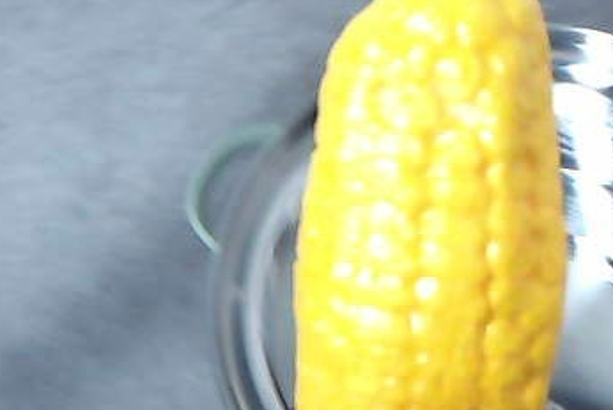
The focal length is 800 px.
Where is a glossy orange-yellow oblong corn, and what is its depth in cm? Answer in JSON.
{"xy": [429, 261], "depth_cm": 9.5}
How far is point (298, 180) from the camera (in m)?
0.365
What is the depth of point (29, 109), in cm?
58.6
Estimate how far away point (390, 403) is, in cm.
9.8
